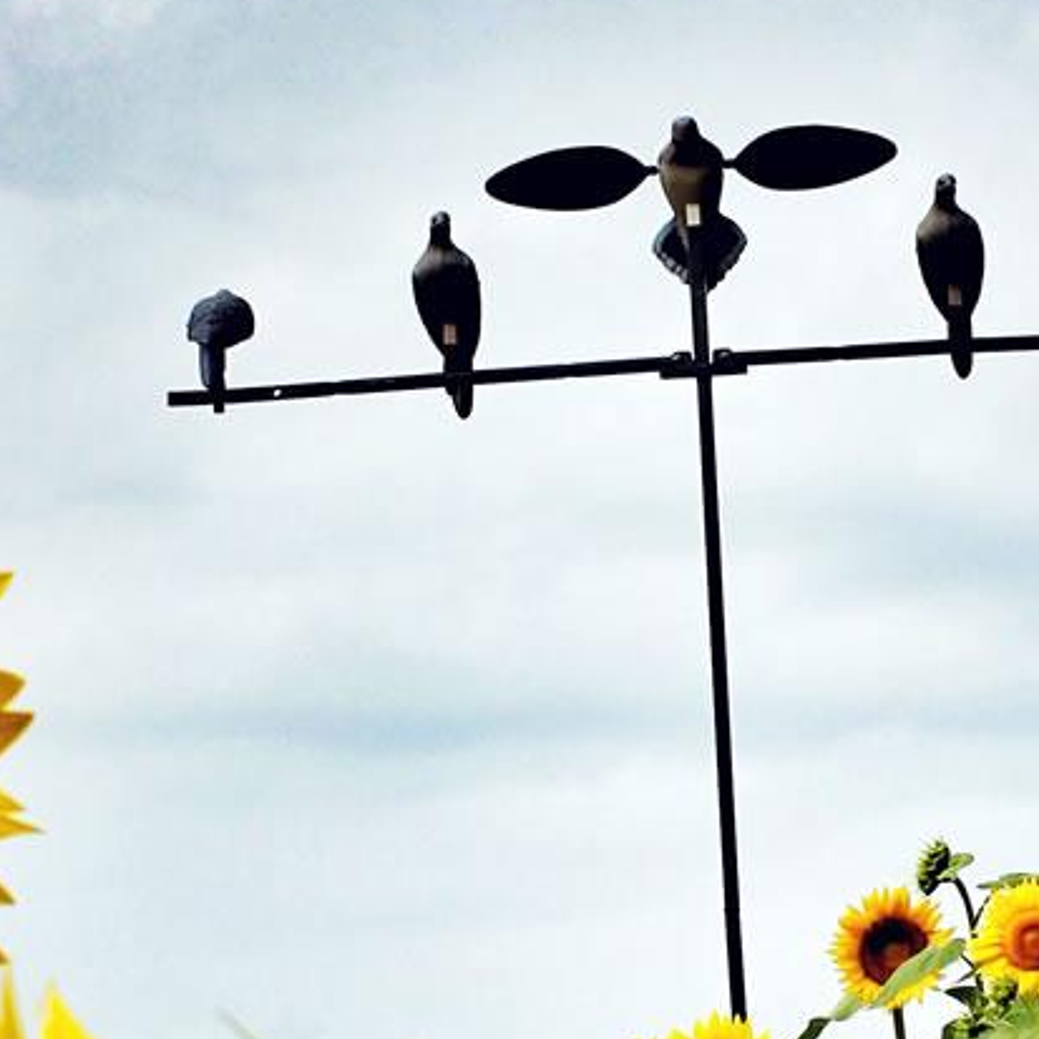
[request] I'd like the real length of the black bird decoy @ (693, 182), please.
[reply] I'd guess 44 centimetres.
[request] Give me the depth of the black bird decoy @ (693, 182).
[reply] Looks like 364 centimetres.
